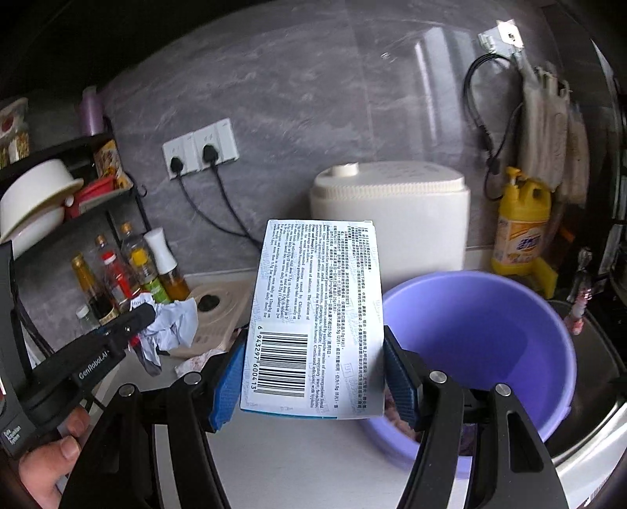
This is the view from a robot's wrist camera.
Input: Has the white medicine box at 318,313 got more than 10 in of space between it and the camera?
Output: No.
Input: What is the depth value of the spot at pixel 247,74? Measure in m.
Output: 0.332
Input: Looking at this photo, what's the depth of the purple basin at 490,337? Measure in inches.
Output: 8.2
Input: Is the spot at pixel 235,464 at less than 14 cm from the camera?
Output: No.
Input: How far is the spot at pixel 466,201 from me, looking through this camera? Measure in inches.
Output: 8.9
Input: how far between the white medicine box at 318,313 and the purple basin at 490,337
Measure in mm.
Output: 226
